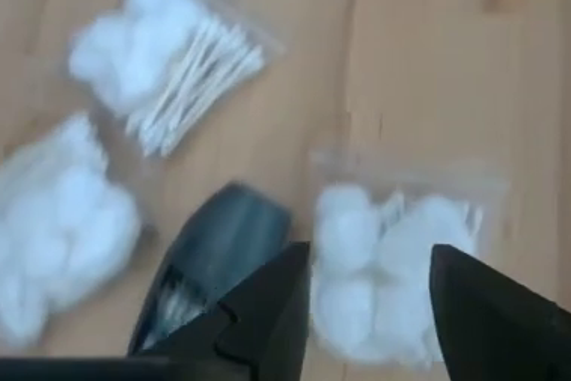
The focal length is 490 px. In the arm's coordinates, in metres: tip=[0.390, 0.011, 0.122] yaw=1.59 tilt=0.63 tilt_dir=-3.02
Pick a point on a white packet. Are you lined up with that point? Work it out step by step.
White packet: pixel (383, 265)
Spot straight below the gripper: (376, 285)
Gap right in the image ≈ 0.004 m
Gap up in the image ≈ 0.008 m
Image right, in the arm's axes = (cos(yaw), sin(yaw)) = (cos(1.59), sin(1.59)) = (-0.019, 1.000)
Image up, in the arm's axes = (-sin(yaw), cos(yaw)) = (-1.000, -0.019)
Move = gap right × image right + gap up × image up = 0.004 × (-0.019, 1.000) + 0.008 × (-1.000, -0.019) = (-0.008, 0.004) m
Target = tip + move = (0.390, 0.011) + (-0.008, 0.004) = (0.382, 0.015) m
Distance to move = √((-0.008)² + 0.004²) = 0.009 m
Lined up (within 0.02 m)? 0.009 < 0.02, so yes
